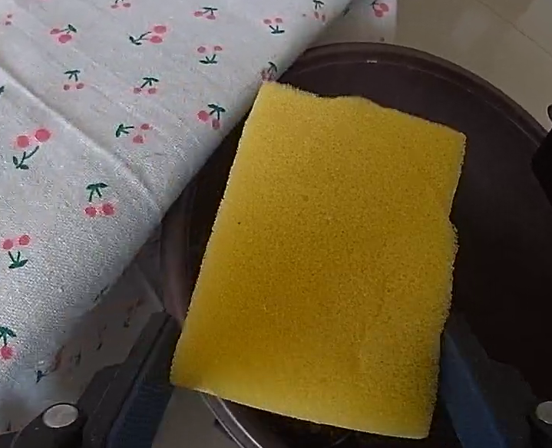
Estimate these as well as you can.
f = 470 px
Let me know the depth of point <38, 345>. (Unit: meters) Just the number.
0.132
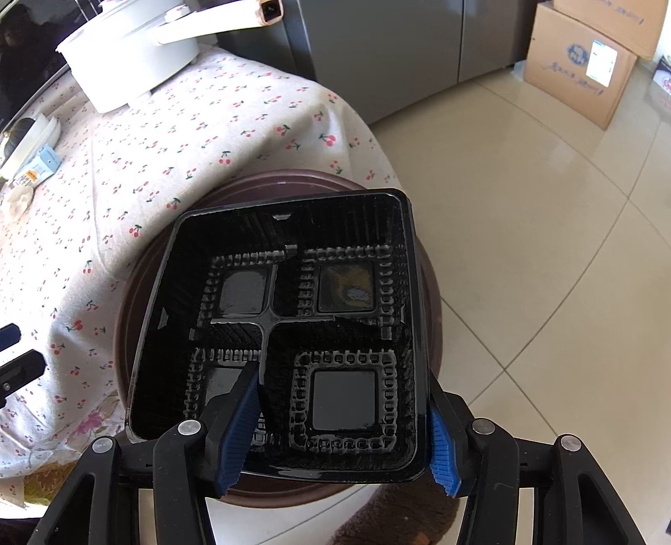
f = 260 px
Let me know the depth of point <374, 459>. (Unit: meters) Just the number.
0.089
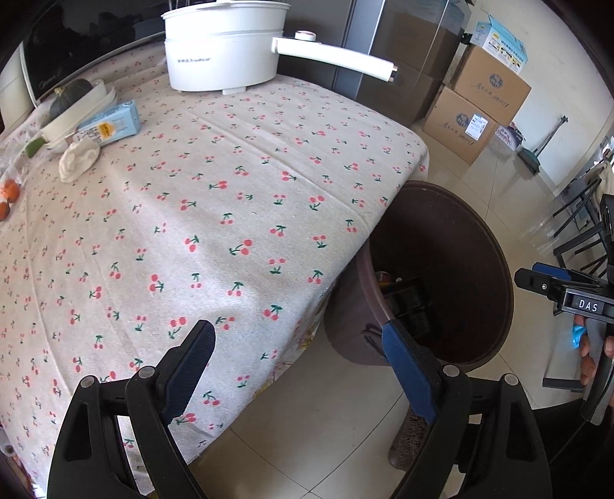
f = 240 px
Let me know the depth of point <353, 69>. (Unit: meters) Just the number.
0.292
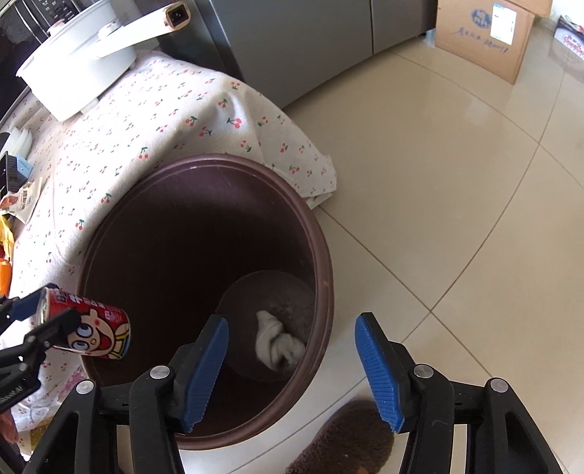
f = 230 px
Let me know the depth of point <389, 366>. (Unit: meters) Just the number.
0.075
